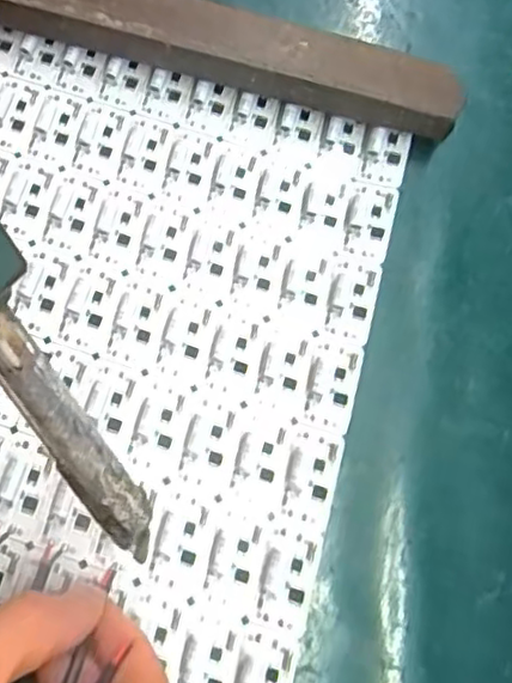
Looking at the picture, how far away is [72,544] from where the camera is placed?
25.6 centimetres

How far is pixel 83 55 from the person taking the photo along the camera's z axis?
28.5 centimetres

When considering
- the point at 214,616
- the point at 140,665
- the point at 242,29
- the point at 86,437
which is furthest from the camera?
the point at 242,29

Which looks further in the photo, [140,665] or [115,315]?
[115,315]

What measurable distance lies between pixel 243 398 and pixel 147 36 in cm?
15.4

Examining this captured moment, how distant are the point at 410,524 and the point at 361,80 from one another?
6.85 inches

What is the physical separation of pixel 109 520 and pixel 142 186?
0.454 feet

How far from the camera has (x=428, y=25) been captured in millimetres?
322

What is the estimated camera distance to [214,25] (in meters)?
0.28

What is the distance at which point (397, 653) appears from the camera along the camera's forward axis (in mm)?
272

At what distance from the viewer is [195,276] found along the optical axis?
0.920ft

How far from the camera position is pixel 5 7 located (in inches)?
10.53

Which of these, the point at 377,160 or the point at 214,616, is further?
the point at 377,160

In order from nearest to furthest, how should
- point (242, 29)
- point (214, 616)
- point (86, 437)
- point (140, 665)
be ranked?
1. point (86, 437)
2. point (140, 665)
3. point (214, 616)
4. point (242, 29)

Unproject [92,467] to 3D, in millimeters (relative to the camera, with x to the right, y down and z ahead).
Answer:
(-46, 35, 199)

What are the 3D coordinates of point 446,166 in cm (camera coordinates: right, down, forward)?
(8.3, -7.8, 31.0)

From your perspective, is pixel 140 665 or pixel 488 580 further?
pixel 488 580

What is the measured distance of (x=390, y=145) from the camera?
0.30 m

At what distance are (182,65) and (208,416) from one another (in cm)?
14.6

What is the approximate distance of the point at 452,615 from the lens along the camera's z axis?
27.8 centimetres

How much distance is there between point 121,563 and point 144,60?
200mm

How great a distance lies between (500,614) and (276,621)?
0.265ft

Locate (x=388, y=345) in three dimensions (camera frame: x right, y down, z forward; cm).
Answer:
(5.1, 0.0, 28.8)
